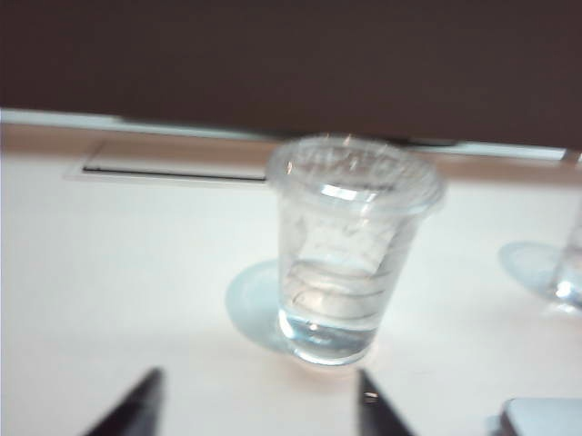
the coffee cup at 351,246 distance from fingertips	5 inches
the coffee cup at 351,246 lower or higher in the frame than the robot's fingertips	higher
